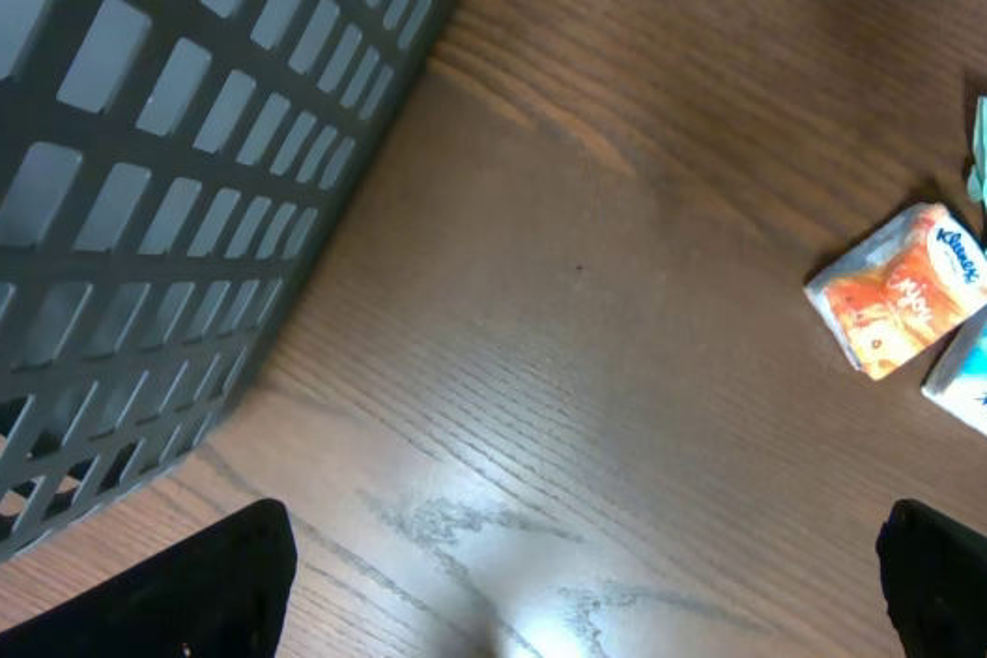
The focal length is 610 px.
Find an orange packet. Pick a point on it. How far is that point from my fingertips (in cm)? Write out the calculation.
Where the fingertips would meet: at (573, 538), depth ≈ 9.5 cm
Orange packet: at (915, 281), depth ≈ 27.1 cm
Ahead = object depth − fingertip depth = 27.1 − 9.5 = 17.6 cm
Right of the fingertips ≈ 15.2 cm
Down from the fingertips ≈ -5.3 cm
Total distance = √(ahead² + right² + down²) = √(17.6² + 15.2² + (-5.3)²) = 23.9 cm
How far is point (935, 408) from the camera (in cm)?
30.6
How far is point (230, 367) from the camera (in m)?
0.281
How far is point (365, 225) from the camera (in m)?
0.320
